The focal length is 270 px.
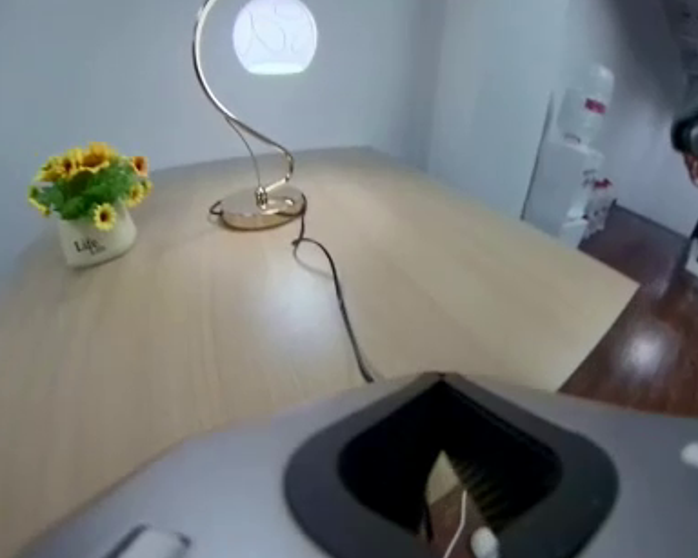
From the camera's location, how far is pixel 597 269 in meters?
0.324

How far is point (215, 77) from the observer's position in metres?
0.680

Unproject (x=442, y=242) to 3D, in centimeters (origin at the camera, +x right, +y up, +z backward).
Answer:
(14.6, 5.6, -41.0)

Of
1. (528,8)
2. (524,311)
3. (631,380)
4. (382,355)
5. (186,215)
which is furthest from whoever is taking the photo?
(631,380)

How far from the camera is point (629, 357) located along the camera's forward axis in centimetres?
86.0

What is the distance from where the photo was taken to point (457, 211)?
50.2cm

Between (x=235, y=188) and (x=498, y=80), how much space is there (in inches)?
37.74

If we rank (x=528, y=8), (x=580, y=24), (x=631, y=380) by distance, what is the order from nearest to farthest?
1. (x=528, y=8)
2. (x=631, y=380)
3. (x=580, y=24)

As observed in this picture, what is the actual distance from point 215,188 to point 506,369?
2.185 ft

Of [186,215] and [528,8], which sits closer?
[186,215]

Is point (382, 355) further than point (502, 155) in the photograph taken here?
No

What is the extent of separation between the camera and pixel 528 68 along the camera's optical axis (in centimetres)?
73.3

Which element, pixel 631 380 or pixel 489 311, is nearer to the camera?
pixel 489 311

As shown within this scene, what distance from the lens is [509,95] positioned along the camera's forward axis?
0.790 metres

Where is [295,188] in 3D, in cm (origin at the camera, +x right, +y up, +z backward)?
(-12.5, 19.9, -60.0)

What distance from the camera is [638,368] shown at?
806mm

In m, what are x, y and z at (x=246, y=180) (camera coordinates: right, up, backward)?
(-0.258, 0.231, -0.649)

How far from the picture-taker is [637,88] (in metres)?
1.334

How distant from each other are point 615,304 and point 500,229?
0.236 metres

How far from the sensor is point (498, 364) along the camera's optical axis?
232 millimetres

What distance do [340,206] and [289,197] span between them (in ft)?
0.333

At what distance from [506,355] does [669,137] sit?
5776mm

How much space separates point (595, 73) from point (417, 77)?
0.989 m
